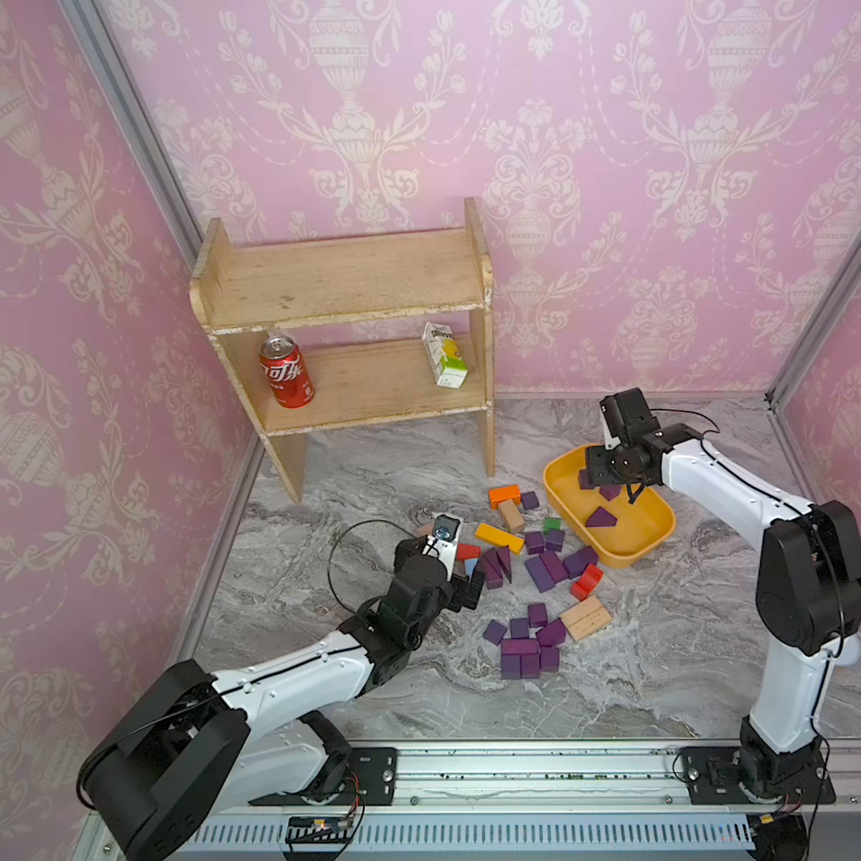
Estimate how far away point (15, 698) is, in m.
0.62
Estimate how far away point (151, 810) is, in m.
0.41
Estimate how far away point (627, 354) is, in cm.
117.0
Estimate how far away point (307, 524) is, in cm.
102.0
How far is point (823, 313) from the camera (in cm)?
106.3
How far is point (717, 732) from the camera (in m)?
0.79
